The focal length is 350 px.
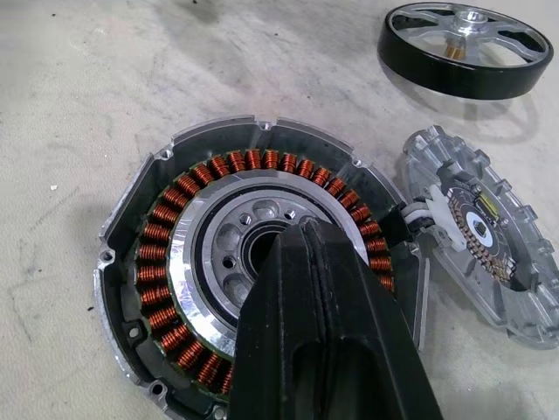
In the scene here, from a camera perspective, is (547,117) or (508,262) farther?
(547,117)

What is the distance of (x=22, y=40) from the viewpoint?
0.467ft

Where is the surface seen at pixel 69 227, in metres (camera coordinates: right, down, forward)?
(-0.069, 0.006, 0.114)

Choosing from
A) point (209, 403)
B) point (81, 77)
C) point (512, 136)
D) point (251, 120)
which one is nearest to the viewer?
point (209, 403)

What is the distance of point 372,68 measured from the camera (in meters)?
0.184

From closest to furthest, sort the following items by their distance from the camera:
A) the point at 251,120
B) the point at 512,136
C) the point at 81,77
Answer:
the point at 251,120 < the point at 81,77 < the point at 512,136

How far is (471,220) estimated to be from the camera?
0.431 ft

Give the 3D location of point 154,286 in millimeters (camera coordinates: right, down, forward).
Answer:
(-33, 21, 93)

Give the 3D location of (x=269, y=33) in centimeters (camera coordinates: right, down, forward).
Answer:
(-0.3, -9.3, 18.1)

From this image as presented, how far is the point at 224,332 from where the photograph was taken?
0.288ft

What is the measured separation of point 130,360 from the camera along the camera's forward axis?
7.9cm

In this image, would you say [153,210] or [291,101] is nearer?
[153,210]

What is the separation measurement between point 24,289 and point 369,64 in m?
0.184

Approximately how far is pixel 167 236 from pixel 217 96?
0.080 metres

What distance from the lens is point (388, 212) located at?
114 millimetres

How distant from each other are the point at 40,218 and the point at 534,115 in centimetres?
24.9

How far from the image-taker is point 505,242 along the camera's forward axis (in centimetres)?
13.6

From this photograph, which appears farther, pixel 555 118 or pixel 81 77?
pixel 555 118

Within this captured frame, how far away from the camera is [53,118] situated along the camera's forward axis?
0.425ft

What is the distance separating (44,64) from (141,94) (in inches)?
1.61

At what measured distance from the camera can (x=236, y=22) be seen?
0.180 metres

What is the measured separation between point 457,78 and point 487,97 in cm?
1.8

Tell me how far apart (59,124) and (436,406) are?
0.145 metres
